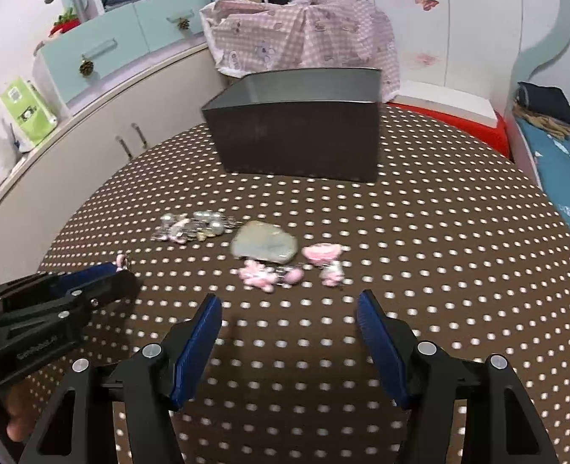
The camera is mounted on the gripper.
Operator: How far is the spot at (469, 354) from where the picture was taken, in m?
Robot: ~0.101 m
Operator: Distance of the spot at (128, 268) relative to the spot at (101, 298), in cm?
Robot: ~5.7 cm
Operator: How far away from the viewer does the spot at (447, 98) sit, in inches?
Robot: ~38.3 in
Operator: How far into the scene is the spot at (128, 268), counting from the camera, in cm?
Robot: ~18.7 cm
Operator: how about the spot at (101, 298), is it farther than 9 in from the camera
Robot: No
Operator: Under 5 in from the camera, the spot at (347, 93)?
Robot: No
